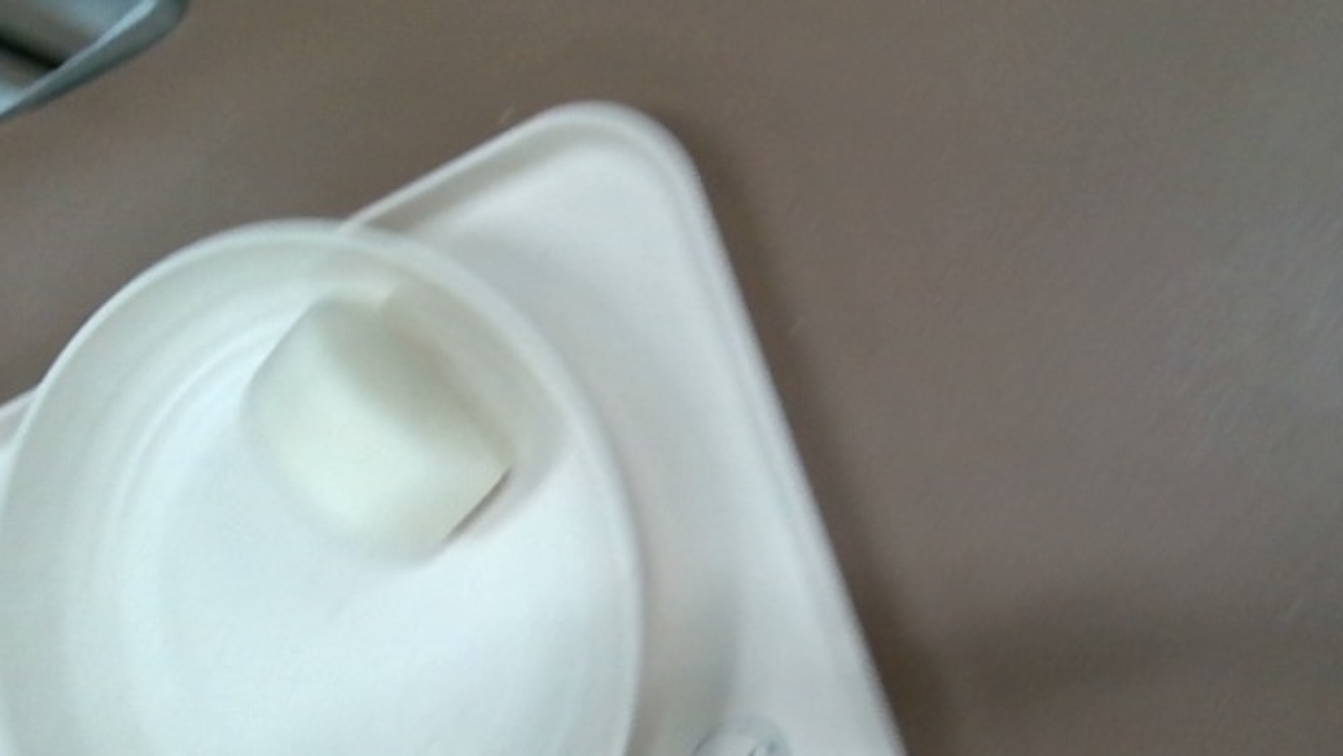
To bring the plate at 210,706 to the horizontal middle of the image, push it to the right.
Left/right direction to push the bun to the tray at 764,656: right.
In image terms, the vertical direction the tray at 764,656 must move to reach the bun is up.
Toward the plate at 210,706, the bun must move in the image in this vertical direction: down.
